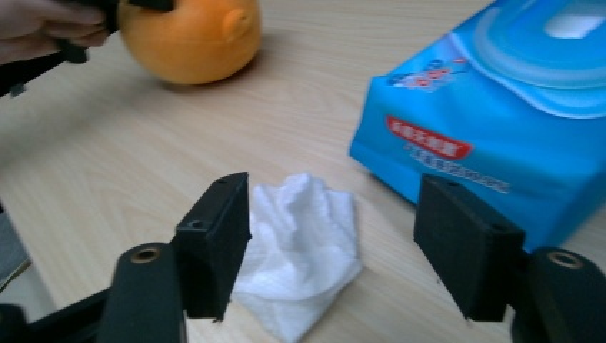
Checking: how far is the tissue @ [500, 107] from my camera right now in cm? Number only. 13.9
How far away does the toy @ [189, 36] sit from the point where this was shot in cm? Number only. 28.1
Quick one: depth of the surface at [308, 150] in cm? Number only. 23.6
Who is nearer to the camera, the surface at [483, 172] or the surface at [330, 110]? surface at [483, 172]
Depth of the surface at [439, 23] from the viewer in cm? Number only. 31.0
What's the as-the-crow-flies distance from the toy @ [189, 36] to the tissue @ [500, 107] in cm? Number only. 25.7
